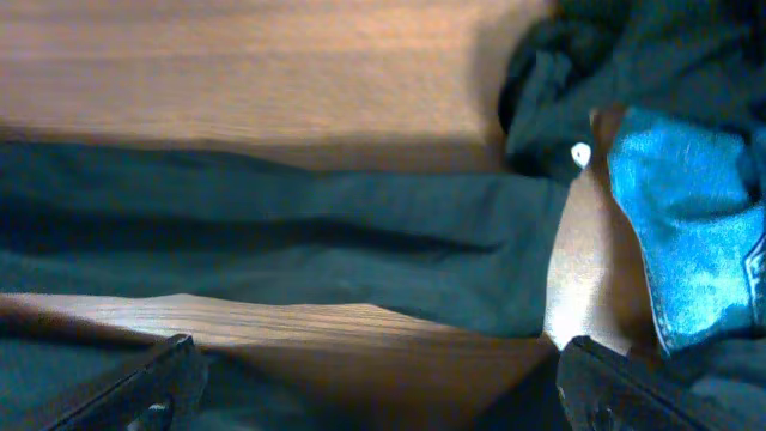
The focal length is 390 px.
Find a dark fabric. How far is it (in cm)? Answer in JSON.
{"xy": [134, 223], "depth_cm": 35.0}
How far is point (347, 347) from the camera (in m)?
0.351
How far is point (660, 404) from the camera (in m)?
0.064
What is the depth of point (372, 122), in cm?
34.5
